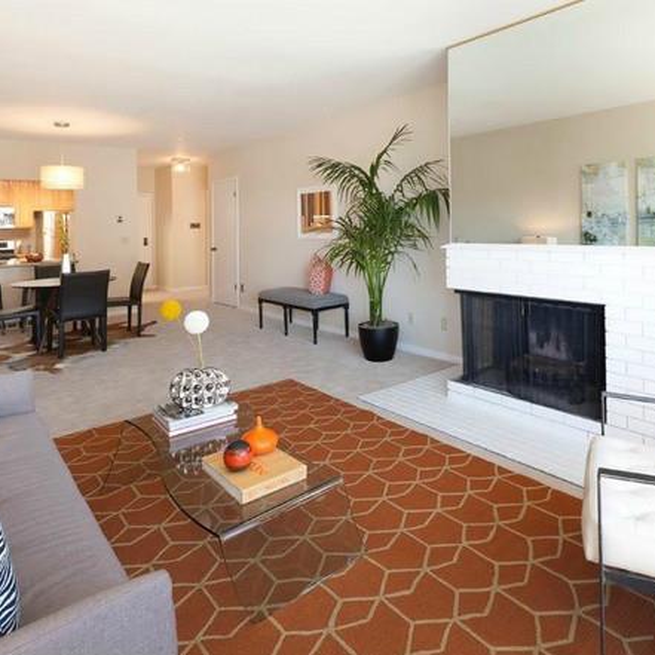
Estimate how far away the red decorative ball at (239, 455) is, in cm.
210.7
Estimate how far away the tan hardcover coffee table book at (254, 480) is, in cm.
208.2
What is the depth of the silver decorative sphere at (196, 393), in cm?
265.2
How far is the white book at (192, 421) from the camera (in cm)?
258.6
